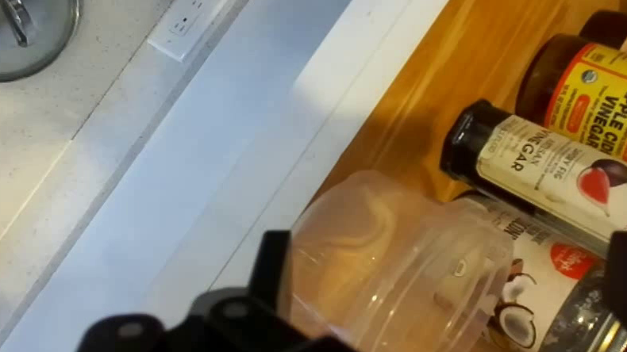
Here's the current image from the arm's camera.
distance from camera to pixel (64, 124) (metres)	0.76
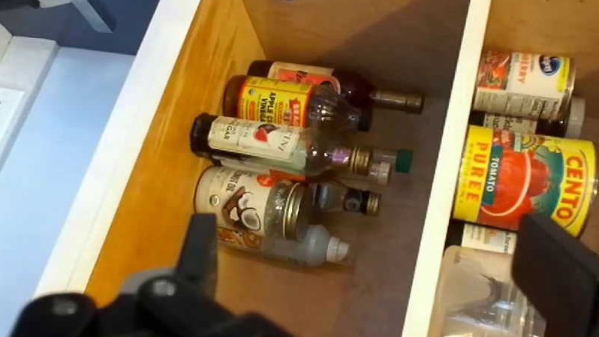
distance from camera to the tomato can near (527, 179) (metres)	0.53
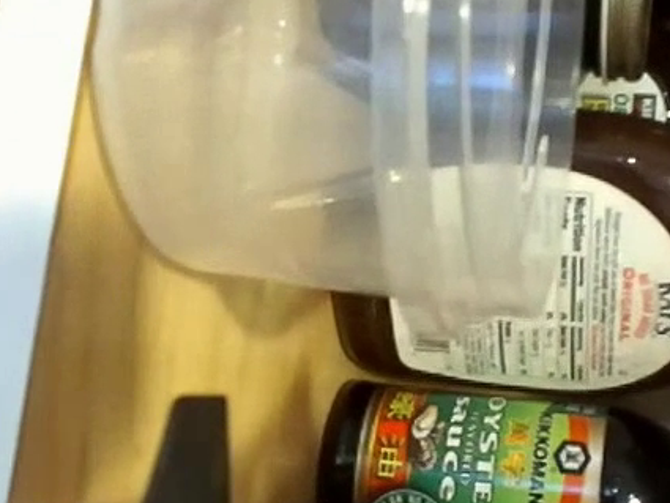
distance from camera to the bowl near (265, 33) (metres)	0.20
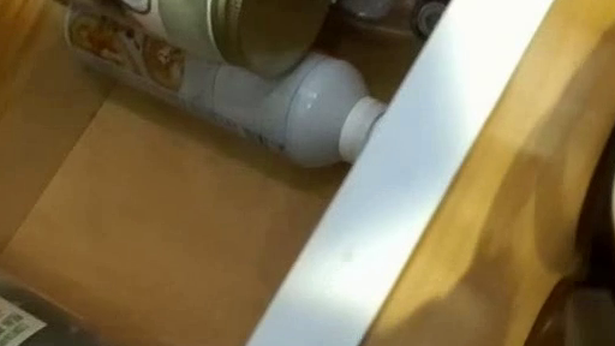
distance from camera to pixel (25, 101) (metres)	0.49
